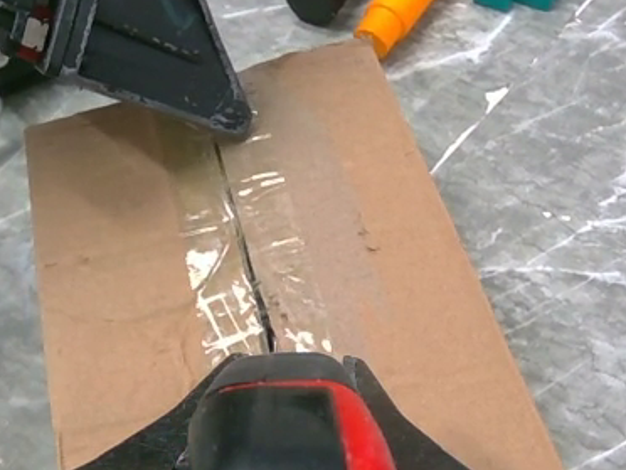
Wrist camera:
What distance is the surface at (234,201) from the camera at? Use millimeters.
About 272 mm.
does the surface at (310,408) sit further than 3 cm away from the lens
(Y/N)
Y
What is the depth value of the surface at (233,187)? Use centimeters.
It's 27.6 cm away.
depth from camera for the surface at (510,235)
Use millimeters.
Depth: 373 mm.
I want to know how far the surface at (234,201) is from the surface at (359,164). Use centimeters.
Roughly 5.4 cm.
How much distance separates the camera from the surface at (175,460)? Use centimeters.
I'd estimate 8.7 cm.
